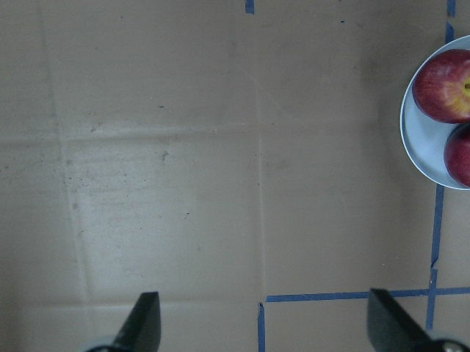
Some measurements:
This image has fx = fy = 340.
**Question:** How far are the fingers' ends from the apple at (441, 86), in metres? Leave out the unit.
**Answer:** 0.308

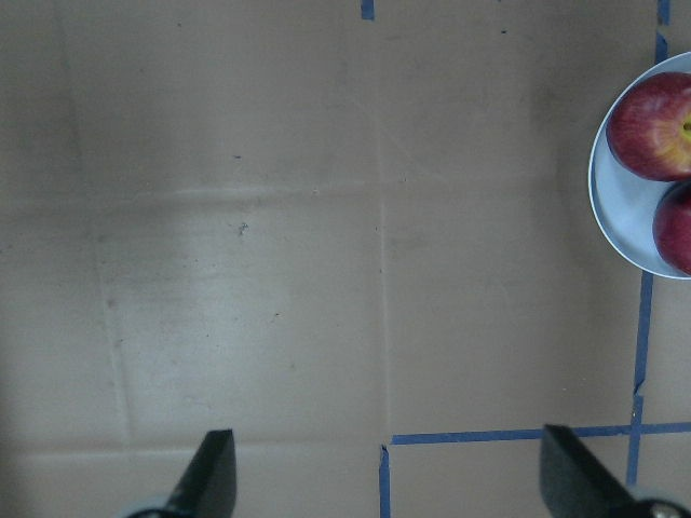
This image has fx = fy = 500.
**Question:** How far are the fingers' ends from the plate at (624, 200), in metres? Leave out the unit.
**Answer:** 0.354

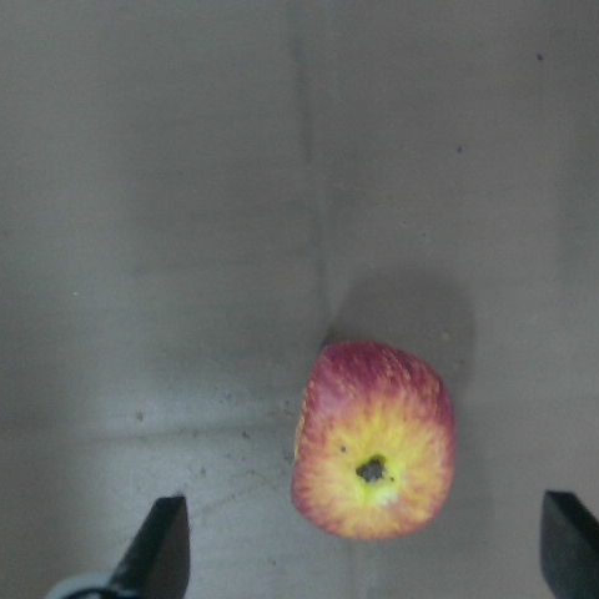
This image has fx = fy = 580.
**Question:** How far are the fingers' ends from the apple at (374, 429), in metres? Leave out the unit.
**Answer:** 0.034

